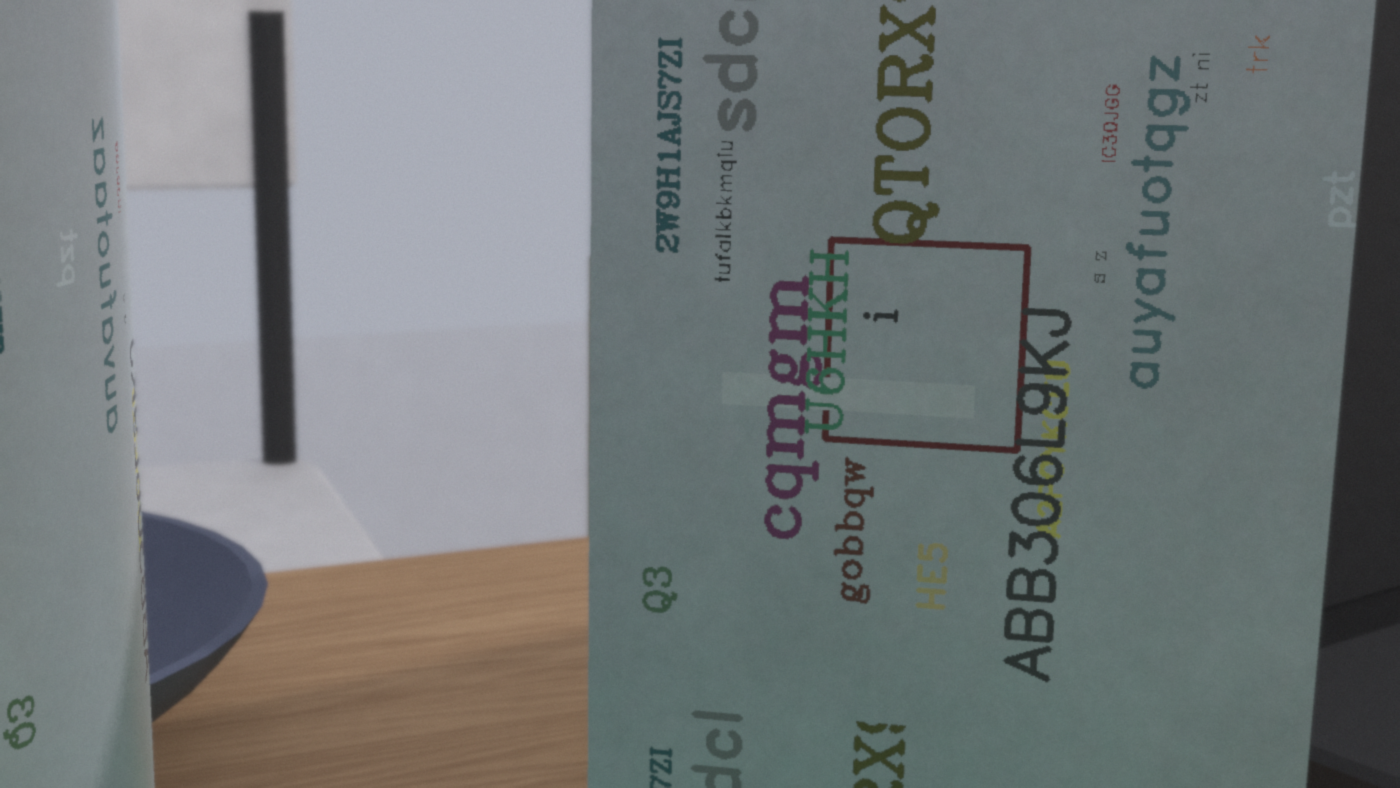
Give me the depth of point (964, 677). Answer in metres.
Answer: 0.25 m
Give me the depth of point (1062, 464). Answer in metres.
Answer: 0.24 m
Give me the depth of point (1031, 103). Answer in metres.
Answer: 0.23 m
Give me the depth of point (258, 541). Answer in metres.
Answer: 1.27 m
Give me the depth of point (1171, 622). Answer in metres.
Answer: 0.24 m
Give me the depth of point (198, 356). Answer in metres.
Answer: 4.42 m
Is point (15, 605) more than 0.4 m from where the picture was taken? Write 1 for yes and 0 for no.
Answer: 0
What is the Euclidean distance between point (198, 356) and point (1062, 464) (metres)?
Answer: 4.37 m
